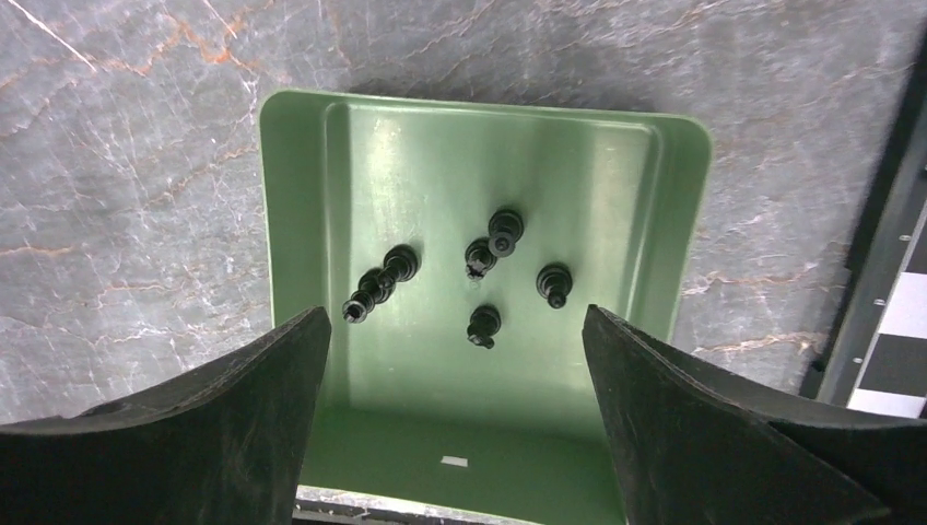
required lateral move for the small black chess pawn at pixel column 484, row 327	Right.
claw tip to the green tray at pixel column 394, row 172 distance	128 millimeters.
tool tip to the small black chess pawn at pixel column 484, row 327 along axis	53 millimeters.
